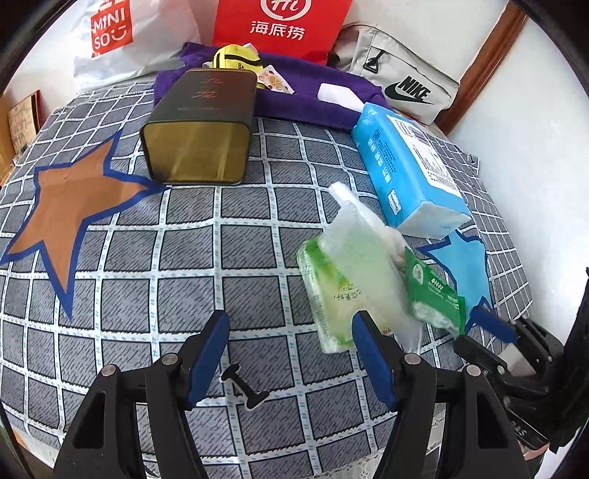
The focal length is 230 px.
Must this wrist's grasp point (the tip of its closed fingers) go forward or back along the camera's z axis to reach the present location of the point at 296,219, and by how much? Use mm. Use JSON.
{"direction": "forward", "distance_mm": 48}

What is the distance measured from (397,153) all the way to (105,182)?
0.27 m

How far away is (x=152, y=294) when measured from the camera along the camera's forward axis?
12.2cm

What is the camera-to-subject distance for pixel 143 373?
0.07 meters

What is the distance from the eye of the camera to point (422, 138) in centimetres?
21.4

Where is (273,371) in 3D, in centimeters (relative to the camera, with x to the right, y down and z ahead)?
(-1.0, 7.0, 12.4)

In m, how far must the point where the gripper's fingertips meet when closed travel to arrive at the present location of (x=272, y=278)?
0.03

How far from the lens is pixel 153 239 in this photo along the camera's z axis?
13.7 cm

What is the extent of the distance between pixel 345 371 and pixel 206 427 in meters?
0.10

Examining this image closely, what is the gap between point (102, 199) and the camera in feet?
0.45

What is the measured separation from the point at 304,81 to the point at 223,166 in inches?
11.97

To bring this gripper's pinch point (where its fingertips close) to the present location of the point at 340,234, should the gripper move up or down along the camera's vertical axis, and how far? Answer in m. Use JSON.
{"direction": "up", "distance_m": 0.046}

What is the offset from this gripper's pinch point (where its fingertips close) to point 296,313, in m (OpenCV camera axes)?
(0.004, 0.002, 0.014)

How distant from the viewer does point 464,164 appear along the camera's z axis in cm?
40.0

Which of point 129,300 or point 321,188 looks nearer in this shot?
point 129,300

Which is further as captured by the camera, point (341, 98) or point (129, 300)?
point (341, 98)

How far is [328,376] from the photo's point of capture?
132 mm

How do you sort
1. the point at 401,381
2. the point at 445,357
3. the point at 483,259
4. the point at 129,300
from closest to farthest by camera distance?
the point at 401,381 < the point at 129,300 < the point at 445,357 < the point at 483,259

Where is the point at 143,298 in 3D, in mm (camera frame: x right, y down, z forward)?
(-93, 26, 119)

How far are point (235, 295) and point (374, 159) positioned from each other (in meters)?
0.20

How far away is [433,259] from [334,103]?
0.697 ft

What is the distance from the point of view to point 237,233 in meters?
0.16

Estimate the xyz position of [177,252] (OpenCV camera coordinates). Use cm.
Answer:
(-7.6, -0.3, 13.9)

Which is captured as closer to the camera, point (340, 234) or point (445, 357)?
point (340, 234)

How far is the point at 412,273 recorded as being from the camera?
151 millimetres

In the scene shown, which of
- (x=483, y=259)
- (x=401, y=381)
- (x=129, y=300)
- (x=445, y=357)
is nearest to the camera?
(x=401, y=381)

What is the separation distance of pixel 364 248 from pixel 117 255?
0.535 feet
